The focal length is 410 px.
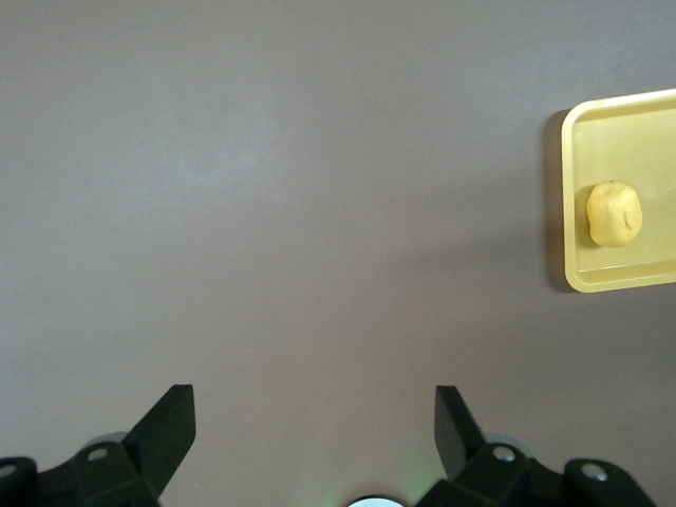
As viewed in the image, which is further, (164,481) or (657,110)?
(657,110)

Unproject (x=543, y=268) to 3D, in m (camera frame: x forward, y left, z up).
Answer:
(0.599, -0.297, -0.016)

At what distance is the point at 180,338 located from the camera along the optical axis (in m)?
0.636

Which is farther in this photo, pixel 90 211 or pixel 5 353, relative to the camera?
pixel 5 353

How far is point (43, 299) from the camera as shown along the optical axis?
0.630 m

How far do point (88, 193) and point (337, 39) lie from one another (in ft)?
1.373

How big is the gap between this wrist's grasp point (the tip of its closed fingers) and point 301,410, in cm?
52.7

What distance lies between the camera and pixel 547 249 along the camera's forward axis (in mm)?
593

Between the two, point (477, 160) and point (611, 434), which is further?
point (611, 434)

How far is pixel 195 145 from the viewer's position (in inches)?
22.70

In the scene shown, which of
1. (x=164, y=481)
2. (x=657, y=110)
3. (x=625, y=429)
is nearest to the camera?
(x=164, y=481)

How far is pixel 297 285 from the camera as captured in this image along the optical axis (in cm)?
61.4

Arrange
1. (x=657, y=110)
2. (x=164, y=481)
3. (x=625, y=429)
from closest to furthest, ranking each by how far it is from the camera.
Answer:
1. (x=164, y=481)
2. (x=657, y=110)
3. (x=625, y=429)

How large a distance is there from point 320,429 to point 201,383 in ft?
0.674

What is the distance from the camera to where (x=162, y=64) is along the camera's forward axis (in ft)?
1.823

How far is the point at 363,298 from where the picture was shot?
2.019 feet

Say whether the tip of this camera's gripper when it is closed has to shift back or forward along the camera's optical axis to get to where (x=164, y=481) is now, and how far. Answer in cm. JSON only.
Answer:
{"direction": "back", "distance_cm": 4.0}

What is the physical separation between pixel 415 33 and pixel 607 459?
2.355ft

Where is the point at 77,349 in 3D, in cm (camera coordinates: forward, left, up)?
(64.6, 42.0, -14.5)

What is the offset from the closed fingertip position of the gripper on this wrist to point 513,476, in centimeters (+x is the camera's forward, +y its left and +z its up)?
(-6.8, -5.1, 1.0)

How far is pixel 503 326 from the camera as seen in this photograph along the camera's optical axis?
0.618 meters

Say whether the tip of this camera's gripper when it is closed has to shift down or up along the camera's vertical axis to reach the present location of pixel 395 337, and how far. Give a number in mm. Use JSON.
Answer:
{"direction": "down", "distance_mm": 59}

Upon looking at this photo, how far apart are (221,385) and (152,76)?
0.466m

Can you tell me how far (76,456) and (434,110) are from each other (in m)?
0.555

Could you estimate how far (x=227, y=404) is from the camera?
657mm

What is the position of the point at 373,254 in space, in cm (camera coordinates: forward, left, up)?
(60.2, -4.7, 0.6)

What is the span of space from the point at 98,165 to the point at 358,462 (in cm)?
61.0
